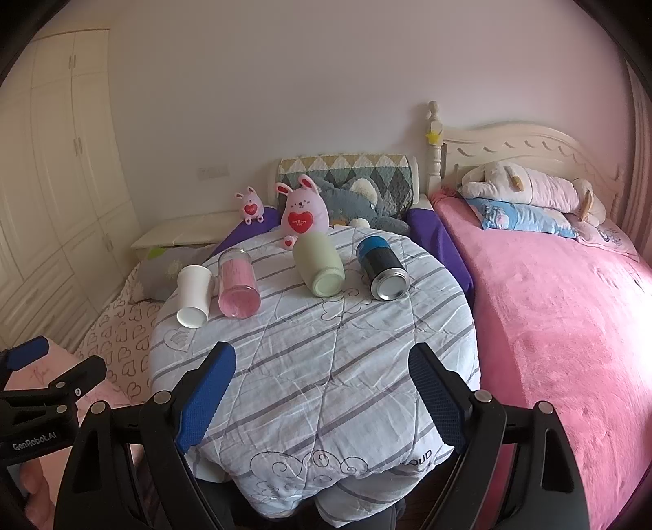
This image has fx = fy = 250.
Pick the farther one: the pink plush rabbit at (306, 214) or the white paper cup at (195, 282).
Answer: The pink plush rabbit
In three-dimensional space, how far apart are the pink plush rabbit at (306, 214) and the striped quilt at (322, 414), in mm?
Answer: 421 mm
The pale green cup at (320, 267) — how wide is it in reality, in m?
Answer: 0.072 m
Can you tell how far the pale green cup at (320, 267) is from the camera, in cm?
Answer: 39.4 cm
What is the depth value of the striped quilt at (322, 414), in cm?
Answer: 25.1 cm
